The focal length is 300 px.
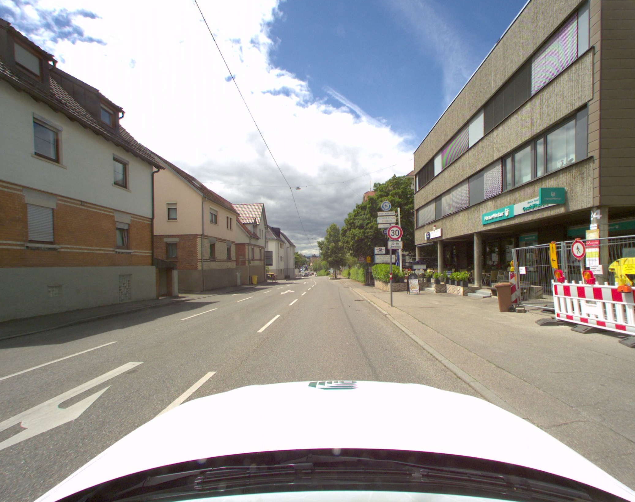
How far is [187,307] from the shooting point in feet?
45.5

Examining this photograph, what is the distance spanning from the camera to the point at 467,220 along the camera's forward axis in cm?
1598

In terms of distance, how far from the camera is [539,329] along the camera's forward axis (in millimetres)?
6765

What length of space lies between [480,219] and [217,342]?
13511 millimetres

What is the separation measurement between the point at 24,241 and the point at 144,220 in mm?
6660

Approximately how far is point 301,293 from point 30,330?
14.1 m

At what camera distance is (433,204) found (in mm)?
21522

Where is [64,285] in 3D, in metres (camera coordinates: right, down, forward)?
(-9.50, 1.30, 11.50)

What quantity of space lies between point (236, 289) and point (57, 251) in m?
15.5

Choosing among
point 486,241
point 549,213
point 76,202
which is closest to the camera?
point 549,213

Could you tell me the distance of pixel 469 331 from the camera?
684cm

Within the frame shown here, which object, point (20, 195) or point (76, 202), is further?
point (76, 202)

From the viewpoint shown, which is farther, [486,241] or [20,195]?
[486,241]

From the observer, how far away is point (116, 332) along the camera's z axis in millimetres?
8097

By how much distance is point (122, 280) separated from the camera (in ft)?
48.2

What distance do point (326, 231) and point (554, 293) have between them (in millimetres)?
53504

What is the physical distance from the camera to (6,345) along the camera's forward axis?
7.00 metres

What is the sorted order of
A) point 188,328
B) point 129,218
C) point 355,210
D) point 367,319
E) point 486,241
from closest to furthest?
point 188,328, point 367,319, point 129,218, point 486,241, point 355,210

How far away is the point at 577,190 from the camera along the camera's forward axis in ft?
28.7

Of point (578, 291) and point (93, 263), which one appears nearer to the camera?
point (578, 291)

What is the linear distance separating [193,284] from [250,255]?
48.6 ft

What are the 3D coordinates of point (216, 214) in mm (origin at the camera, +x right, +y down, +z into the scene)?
(-8973, -3181, 27201)

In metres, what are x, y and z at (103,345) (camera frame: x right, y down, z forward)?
(-4.65, 2.05, 6.55)
